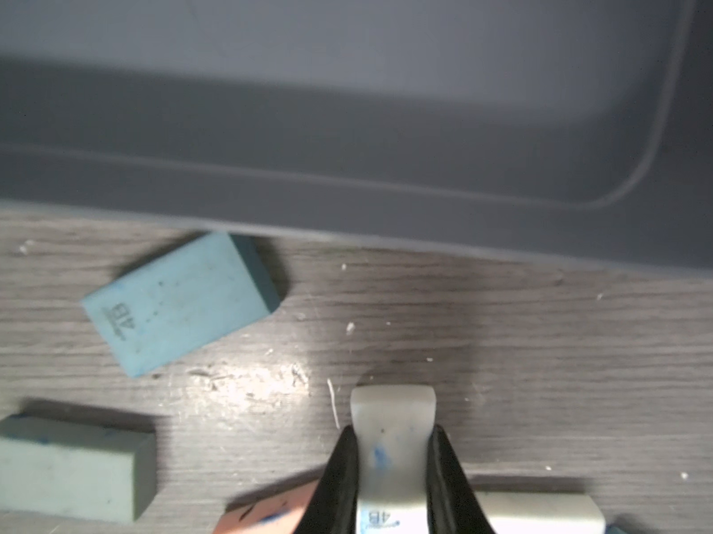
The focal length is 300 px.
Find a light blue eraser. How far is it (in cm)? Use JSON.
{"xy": [202, 292], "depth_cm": 7.8}
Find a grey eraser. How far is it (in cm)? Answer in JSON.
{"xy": [71, 470], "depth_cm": 9.0}
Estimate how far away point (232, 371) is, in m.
0.093
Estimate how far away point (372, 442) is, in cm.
8.5
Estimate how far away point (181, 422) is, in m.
0.097
